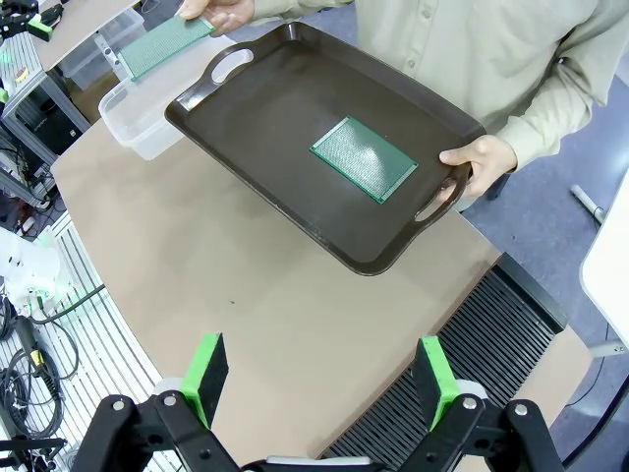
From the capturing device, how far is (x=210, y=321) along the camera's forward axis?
0.585 metres

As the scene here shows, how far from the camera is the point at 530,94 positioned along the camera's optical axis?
463mm

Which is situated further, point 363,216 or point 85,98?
point 85,98

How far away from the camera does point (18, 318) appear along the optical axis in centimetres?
68.2

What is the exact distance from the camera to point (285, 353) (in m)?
0.561

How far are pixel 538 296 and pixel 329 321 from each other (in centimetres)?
37.0

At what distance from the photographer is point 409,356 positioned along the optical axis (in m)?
0.547

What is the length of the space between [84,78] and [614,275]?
227.2 centimetres

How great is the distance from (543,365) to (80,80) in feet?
7.156

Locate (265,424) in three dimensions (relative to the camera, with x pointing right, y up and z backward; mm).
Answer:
(-79, -293, -523)

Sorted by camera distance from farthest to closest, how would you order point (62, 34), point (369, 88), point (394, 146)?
1. point (62, 34)
2. point (369, 88)
3. point (394, 146)

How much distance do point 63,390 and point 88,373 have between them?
10.8 cm

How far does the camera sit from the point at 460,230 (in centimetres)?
61.4

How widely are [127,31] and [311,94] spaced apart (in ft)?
5.190

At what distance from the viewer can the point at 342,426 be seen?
0.516 m

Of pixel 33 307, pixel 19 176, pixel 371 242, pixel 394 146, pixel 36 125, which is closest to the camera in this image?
pixel 371 242

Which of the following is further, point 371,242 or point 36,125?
point 36,125

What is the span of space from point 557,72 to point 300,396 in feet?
2.185

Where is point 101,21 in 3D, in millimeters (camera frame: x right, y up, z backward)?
(-956, 1008, -1143)

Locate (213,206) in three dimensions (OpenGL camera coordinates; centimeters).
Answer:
(-19.3, 7.3, -65.5)

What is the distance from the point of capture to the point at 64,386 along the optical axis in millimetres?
677

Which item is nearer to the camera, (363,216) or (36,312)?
(363,216)

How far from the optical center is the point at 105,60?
1.442 metres
